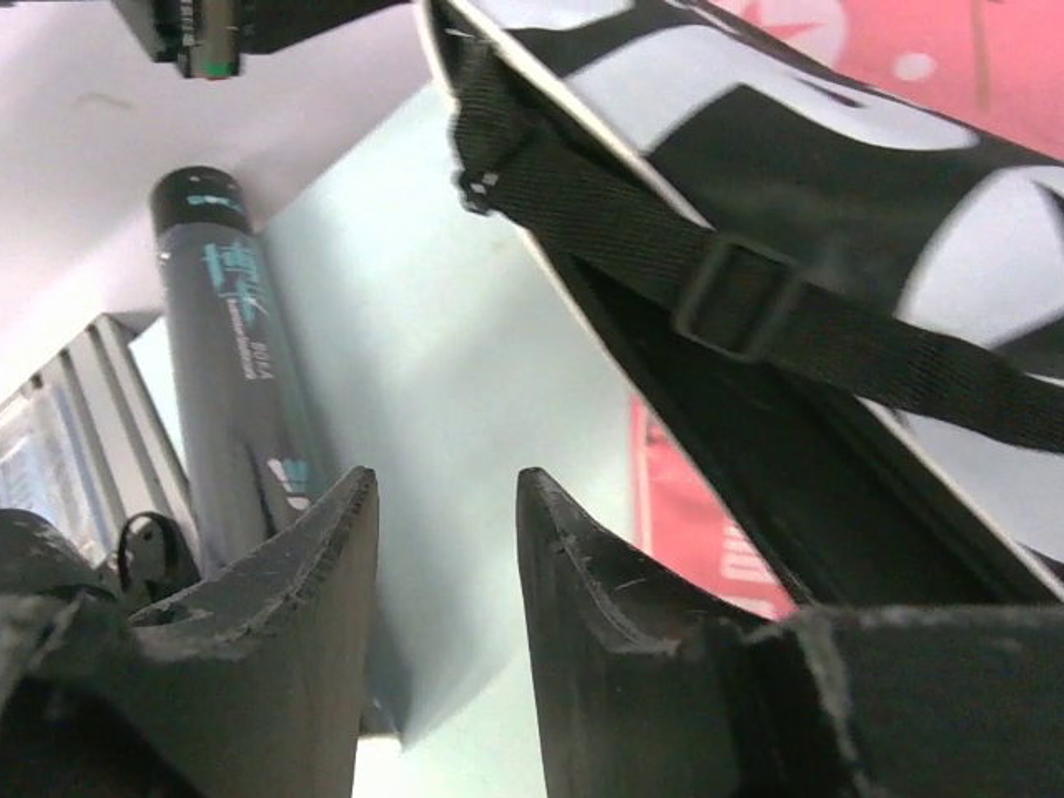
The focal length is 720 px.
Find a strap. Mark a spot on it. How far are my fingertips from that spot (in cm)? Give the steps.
Where the fingertips would meet: pixel (444, 486), depth ≈ 14.9 cm
Strap: pixel (743, 306), depth ≈ 15.2 cm
Ahead = object depth − fingertip depth = 15.2 − 14.9 = 0.3 cm
Right of the fingertips ≈ 6.4 cm
Down from the fingertips ≈ -3.8 cm
Distance = √(ahead² + right² + down²) = √(0.3² + 6.4² + (-3.8)²) = 7.4 cm
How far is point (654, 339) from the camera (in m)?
0.17
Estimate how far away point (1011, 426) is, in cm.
14.9
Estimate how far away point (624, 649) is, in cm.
6.0
